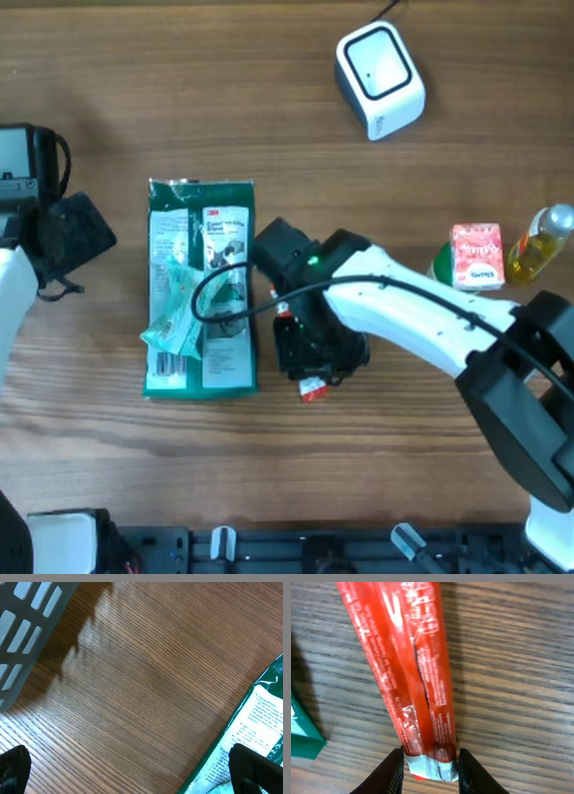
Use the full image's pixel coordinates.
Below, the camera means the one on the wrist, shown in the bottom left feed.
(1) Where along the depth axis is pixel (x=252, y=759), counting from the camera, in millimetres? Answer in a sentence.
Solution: The distance between the lens and pixel (x=252, y=759) is 81mm.
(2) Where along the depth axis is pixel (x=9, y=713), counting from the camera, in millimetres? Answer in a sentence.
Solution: The distance between the lens and pixel (x=9, y=713) is 208mm.
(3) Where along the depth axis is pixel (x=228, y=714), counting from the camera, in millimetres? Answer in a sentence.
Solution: The distance between the lens and pixel (x=228, y=714) is 213mm.
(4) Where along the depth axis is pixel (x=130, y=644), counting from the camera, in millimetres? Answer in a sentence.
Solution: The distance between the lens and pixel (x=130, y=644) is 207mm.
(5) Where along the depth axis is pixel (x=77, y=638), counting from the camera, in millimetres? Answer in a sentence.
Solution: The distance between the lens and pixel (x=77, y=638) is 206mm.
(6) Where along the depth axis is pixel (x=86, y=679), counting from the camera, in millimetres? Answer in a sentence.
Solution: The distance between the lens and pixel (x=86, y=679) is 208mm.
